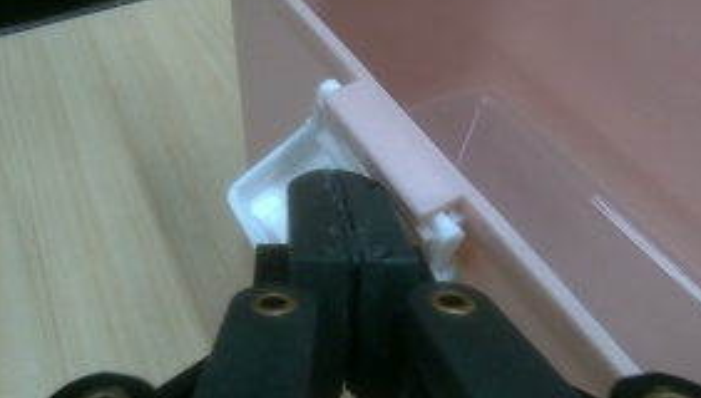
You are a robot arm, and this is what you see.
the depth at the spot at pixel (560, 85)? Tell me briefly.
Answer: It's roughly 26.5 cm from the lens.
the depth at the spot at pixel (413, 192)? Tell me briefly.
Answer: It's roughly 8.8 cm from the lens.
the depth at the spot at pixel (55, 128)? Tell me briefly.
Answer: It's roughly 25.5 cm from the lens.
the depth at the spot at pixel (622, 8)? Tell me briefly.
Answer: It's roughly 22.7 cm from the lens.
the depth at the white latch at (272, 192)? Tell me briefly.
Answer: It's roughly 10.0 cm from the lens.
the depth at the spot at pixel (359, 83)? Tell me briefly.
Answer: It's roughly 10.4 cm from the lens.
Looking at this photo, what's the depth of the spot at pixel (697, 197)? Tell me briefly.
Answer: About 23.3 cm from the camera.
